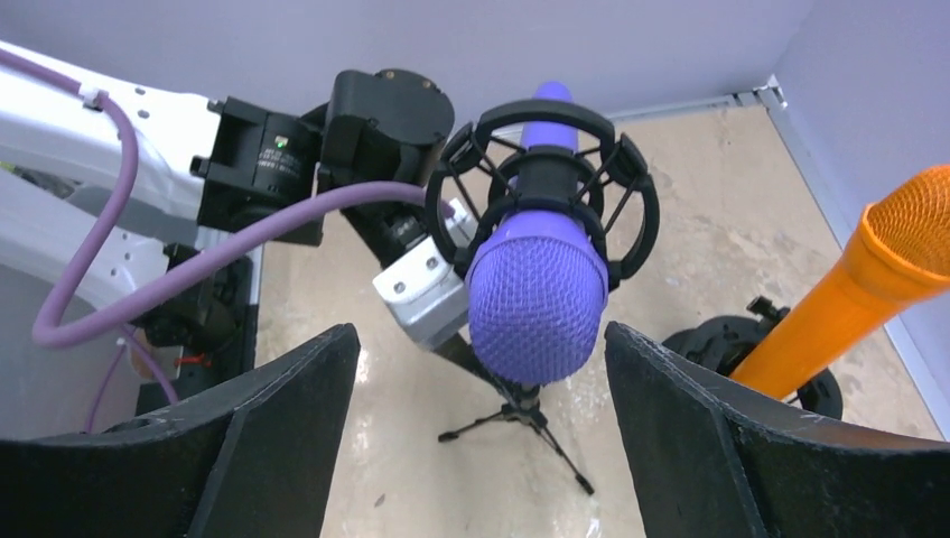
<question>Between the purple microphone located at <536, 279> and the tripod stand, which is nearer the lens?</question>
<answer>The purple microphone.</answer>
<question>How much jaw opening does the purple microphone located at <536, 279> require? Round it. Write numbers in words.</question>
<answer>Five centimetres.</answer>
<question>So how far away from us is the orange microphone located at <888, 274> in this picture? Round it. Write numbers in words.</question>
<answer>Twenty-one centimetres.</answer>
